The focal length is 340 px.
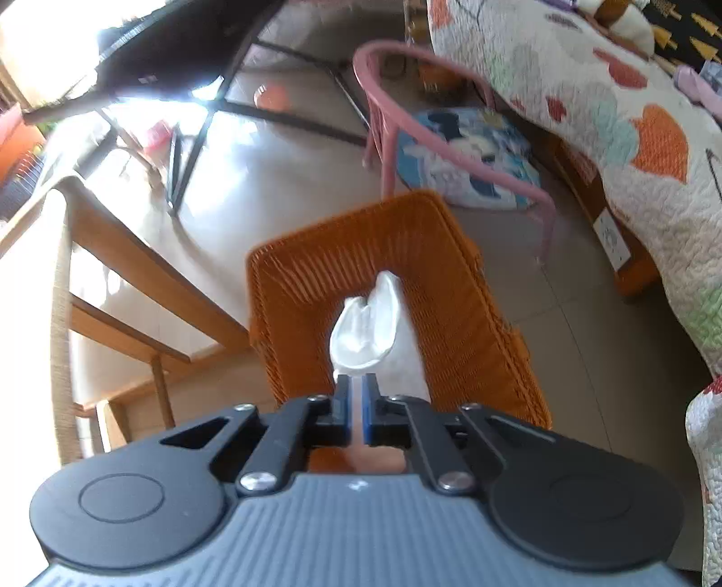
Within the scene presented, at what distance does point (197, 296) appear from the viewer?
390 mm

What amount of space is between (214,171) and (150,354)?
0.556 m

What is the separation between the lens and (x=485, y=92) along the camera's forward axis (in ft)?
1.843

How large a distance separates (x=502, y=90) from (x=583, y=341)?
498 mm

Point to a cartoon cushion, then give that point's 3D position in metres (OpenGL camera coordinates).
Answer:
(439,177), at (0.130, 0.199, -0.497)

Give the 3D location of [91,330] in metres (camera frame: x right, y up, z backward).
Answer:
(-0.339, -0.035, -0.329)

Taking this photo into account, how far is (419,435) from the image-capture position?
2.88 inches

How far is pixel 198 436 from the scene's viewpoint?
2.84 inches

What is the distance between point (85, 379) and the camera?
591 millimetres

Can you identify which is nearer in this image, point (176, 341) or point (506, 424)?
point (506, 424)

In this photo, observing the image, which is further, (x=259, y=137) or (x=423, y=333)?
(x=259, y=137)

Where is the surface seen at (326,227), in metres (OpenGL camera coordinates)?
(-0.045, 0.106, -0.466)

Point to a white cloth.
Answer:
[368,325]

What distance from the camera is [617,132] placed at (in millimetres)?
292

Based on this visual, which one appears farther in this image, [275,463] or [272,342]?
[272,342]

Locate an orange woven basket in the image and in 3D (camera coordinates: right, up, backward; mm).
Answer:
(315, 276), at (-68, 43, -536)

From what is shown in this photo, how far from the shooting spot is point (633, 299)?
53.9cm

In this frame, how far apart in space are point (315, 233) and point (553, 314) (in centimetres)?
45.4

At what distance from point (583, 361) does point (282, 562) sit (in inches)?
25.53

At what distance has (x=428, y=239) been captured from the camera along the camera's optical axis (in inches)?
20.21

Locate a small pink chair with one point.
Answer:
(430, 140)
